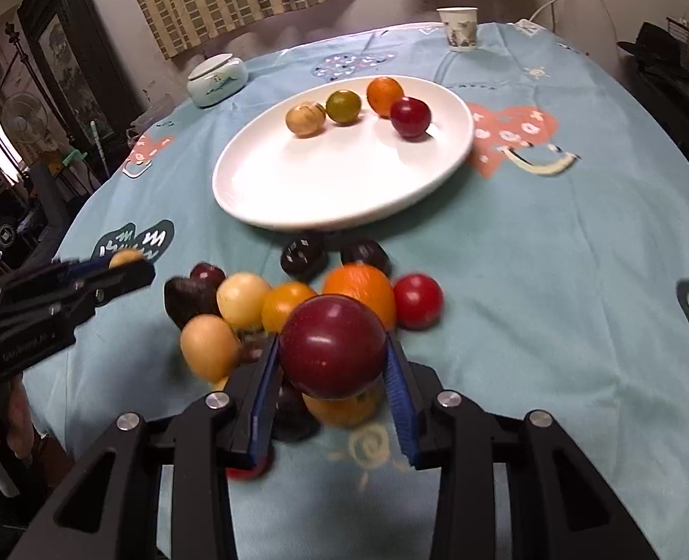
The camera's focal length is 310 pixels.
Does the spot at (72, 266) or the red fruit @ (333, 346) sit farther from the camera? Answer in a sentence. For the spot at (72, 266) versus the red fruit @ (333, 346), the deeper object is the spot at (72, 266).
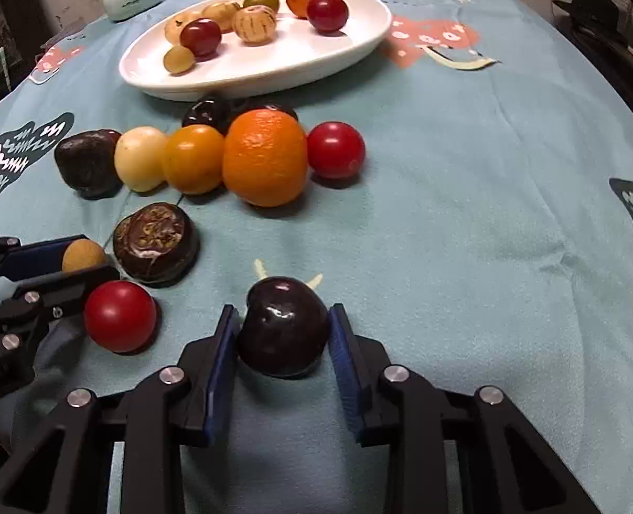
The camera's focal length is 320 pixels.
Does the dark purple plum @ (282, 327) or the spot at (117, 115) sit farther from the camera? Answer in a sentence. For the dark purple plum @ (282, 327) versus the spot at (117, 115), the deeper object is the spot at (117, 115).
